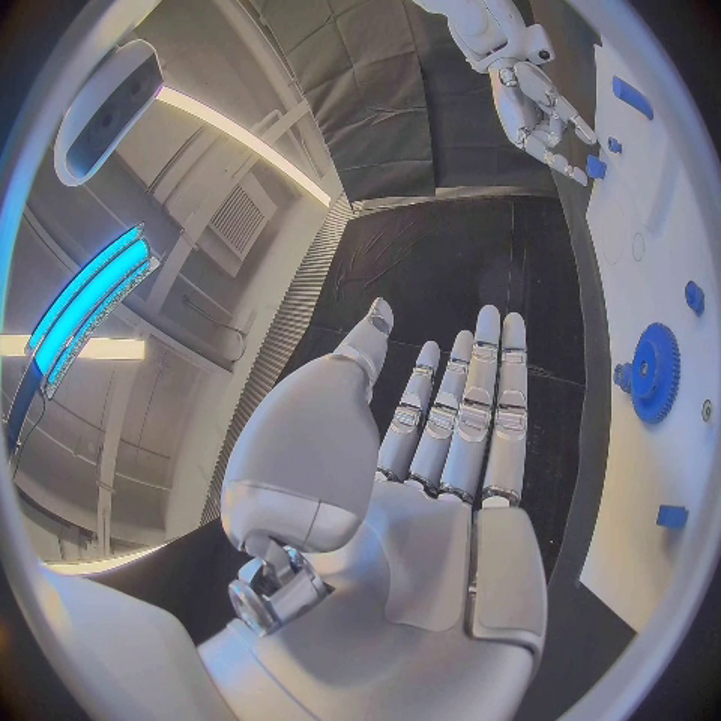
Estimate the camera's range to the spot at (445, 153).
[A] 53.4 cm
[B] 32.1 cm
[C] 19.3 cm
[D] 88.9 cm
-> D
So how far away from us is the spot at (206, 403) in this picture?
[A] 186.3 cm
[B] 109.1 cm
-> A
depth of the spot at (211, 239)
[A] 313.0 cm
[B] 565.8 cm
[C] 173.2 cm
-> C
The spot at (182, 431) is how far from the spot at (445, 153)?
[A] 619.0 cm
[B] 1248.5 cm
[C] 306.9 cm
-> C
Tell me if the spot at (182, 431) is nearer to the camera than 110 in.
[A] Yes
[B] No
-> A
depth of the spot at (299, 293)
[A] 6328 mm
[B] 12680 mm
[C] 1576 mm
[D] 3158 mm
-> C
